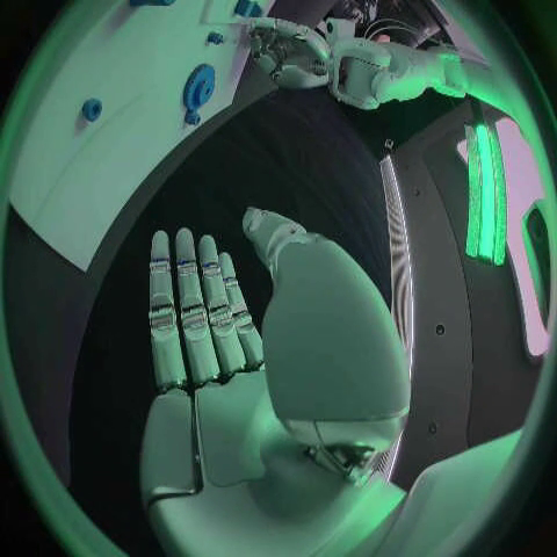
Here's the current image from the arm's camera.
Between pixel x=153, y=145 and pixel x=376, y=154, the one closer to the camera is pixel x=153, y=145.
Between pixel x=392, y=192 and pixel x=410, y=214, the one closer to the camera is pixel x=410, y=214.
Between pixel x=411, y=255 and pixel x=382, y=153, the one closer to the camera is pixel x=411, y=255.
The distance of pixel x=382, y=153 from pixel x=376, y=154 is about 0.11 m.
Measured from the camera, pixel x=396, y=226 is 1.75 m away.
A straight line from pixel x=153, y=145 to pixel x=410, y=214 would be 2.50 m long.
